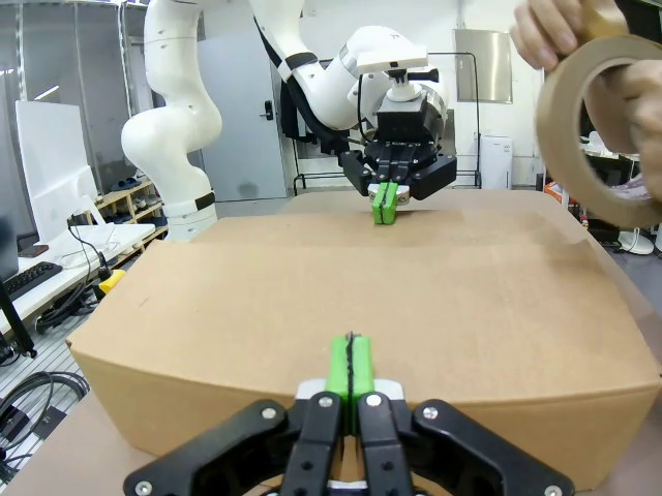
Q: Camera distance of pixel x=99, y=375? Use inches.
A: approx. 7.7 in
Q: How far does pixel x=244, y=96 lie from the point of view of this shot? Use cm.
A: approx. 353.8 cm
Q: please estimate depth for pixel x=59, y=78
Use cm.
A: approx. 221.5 cm
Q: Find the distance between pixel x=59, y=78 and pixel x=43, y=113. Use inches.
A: approx. 93.8 in
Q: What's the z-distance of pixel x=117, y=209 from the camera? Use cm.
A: approx. 283.4 cm
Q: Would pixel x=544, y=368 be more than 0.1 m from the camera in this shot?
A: yes
